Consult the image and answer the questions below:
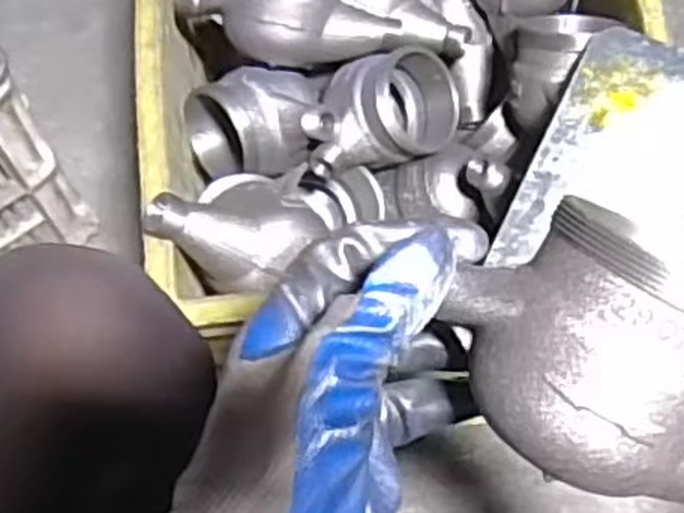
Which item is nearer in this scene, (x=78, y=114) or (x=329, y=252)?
(x=329, y=252)

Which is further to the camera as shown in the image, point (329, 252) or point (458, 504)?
point (458, 504)

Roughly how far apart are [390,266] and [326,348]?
34mm

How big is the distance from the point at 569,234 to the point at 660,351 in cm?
4.6

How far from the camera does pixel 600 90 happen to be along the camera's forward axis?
0.600 meters

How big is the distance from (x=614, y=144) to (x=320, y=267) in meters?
0.336

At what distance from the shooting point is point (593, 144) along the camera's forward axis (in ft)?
1.911

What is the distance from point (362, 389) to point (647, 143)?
0.381 meters

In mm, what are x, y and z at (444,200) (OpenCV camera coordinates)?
(77, -42, 677)

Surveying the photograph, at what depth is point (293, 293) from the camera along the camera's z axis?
0.307m

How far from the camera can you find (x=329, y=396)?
0.875 feet

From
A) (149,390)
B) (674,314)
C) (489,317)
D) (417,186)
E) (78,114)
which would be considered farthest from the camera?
(78,114)

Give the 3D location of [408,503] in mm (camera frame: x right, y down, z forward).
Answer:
(61, 226, 832)

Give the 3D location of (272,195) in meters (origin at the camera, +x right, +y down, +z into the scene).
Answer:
(-0.044, -0.039, 0.594)

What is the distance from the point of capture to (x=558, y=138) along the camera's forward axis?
1.918ft

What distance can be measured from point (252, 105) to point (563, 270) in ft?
1.364

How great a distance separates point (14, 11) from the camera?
103.4cm

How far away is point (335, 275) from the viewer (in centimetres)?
31.0

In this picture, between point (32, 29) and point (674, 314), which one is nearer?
point (674, 314)

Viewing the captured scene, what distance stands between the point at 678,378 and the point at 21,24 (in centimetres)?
93.1

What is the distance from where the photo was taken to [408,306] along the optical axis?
28.2 centimetres

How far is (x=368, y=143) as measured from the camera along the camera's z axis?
0.673 metres

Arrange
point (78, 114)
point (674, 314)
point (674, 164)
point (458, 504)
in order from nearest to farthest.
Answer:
point (674, 314)
point (674, 164)
point (458, 504)
point (78, 114)
